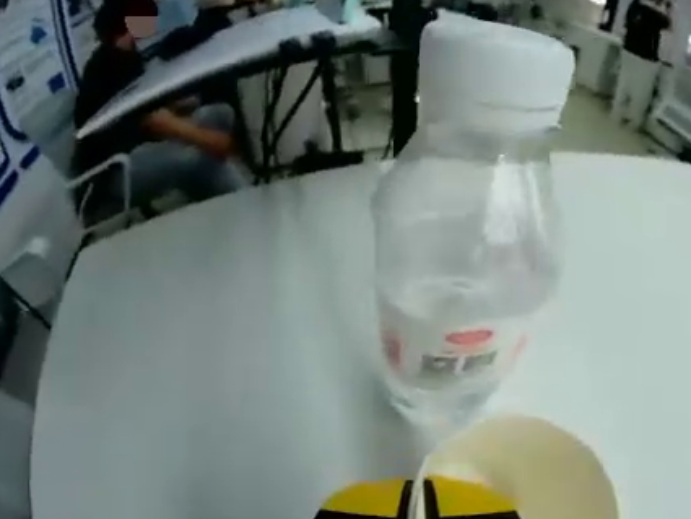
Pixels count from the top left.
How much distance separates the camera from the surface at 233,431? Around 7 in
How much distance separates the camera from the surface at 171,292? Around 10 in
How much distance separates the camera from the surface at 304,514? Around 6 in
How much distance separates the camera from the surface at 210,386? Around 8 in
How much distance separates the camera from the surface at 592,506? Around 3 in
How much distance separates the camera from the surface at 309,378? Around 8 in
